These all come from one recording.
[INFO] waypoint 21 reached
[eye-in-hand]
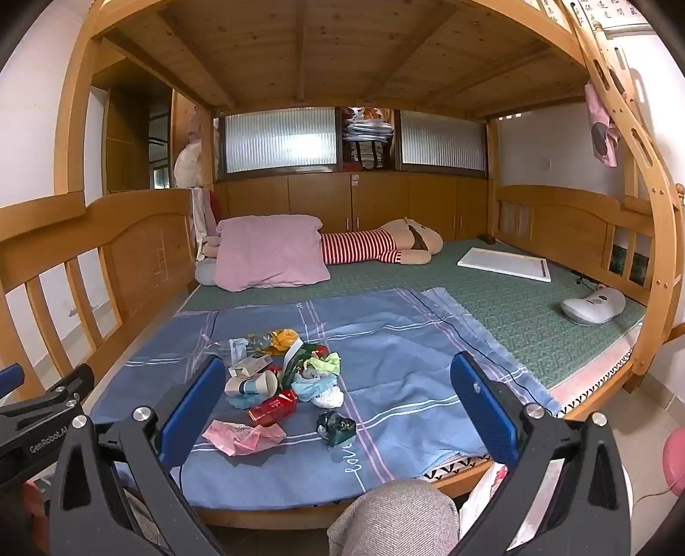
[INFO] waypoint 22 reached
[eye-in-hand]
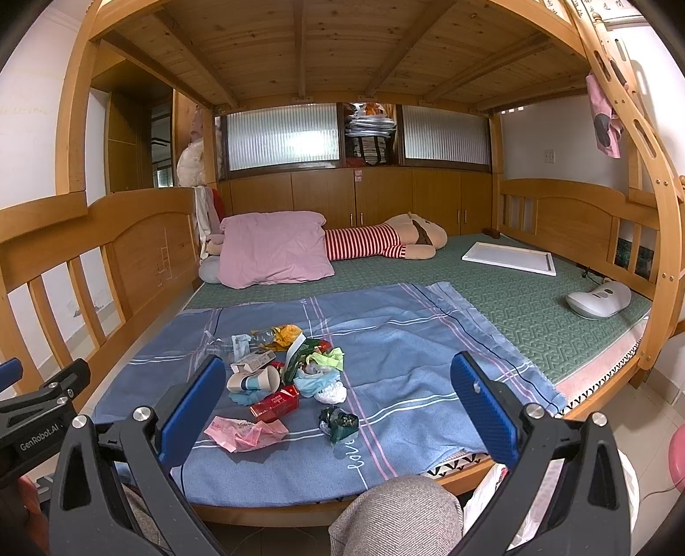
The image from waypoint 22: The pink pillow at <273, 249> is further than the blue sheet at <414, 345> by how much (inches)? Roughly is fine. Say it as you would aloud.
twenty inches
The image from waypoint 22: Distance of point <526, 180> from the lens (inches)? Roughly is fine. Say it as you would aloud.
fifty-three inches
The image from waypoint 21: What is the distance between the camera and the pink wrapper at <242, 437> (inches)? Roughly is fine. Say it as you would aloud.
thirteen inches
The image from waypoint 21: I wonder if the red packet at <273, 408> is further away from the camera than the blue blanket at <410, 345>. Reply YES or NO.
NO
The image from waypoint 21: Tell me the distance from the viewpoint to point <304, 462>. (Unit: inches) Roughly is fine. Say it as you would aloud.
fourteen inches
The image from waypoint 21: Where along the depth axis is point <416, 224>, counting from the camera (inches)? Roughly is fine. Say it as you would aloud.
fifty-six inches
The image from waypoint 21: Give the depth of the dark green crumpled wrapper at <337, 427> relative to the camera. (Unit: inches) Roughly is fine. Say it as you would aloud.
fifteen inches
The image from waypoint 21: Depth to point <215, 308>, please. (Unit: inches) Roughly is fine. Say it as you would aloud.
thirty-five inches
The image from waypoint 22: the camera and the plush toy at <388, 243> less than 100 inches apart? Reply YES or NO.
YES
